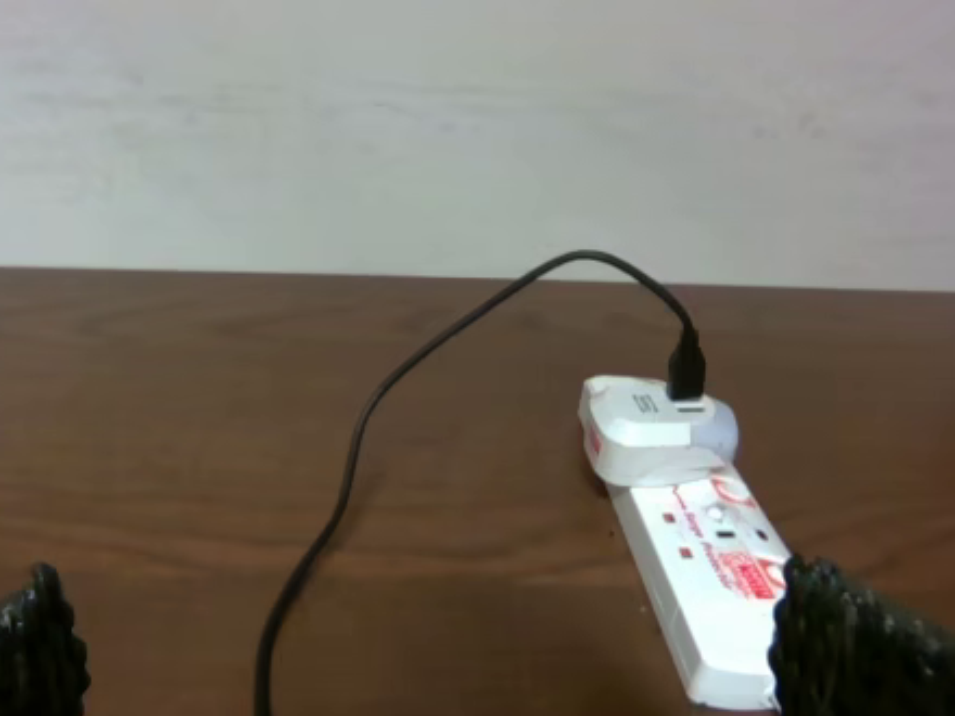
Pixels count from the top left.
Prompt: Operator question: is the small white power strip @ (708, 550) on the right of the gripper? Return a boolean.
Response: true

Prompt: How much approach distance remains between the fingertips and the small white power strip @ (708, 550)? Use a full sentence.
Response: The forward distance from the fingertips along the gripper's axis to the small white power strip @ (708, 550) is 174mm.

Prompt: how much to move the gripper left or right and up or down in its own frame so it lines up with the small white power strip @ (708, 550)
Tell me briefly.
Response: You'd move 125mm to the right and 117mm down.

